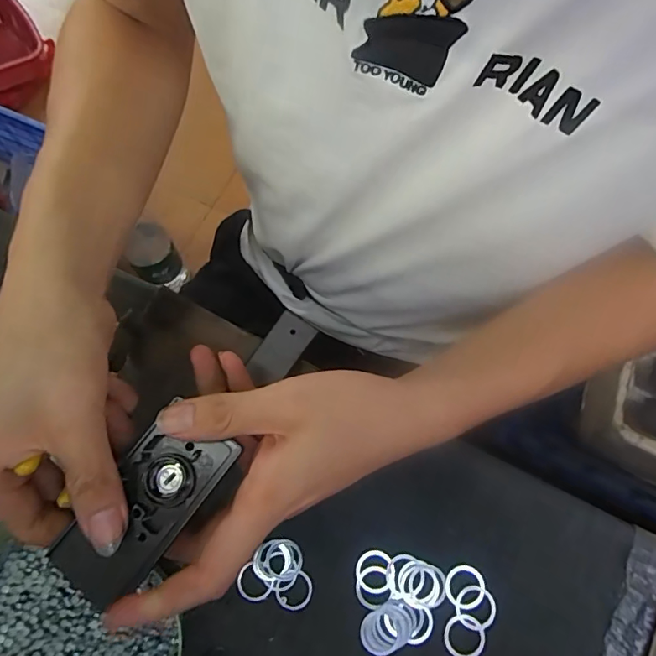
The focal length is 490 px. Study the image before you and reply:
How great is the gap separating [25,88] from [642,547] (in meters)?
1.630

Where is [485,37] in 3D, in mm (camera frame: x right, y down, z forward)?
(62, -115, 194)

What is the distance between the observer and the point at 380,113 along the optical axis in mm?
243

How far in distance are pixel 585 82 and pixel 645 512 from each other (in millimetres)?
853

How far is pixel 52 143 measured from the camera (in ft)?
0.956

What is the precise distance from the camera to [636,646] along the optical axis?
0.307 meters

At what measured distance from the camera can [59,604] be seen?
0.310 m

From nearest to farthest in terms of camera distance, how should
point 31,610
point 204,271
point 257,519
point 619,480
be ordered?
point 257,519, point 31,610, point 204,271, point 619,480

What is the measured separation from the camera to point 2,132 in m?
1.101

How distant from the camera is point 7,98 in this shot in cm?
127.8

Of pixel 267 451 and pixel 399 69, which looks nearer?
pixel 399 69

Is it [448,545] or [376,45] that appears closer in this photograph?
[376,45]

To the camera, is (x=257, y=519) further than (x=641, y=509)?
No

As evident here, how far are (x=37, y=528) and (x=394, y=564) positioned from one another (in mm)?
212

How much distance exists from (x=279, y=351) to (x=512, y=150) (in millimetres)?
184

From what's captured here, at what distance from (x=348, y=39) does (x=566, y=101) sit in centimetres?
9.5

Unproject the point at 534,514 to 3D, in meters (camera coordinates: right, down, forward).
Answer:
(0.139, 0.125, 0.328)

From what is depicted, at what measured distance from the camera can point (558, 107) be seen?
0.206 m

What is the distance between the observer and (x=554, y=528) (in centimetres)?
32.7

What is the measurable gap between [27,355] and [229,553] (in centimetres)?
13.2

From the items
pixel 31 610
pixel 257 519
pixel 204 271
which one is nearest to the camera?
pixel 257 519

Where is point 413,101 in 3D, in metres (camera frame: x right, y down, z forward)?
(0.041, -0.107, 0.231)

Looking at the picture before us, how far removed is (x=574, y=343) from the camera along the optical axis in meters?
0.285
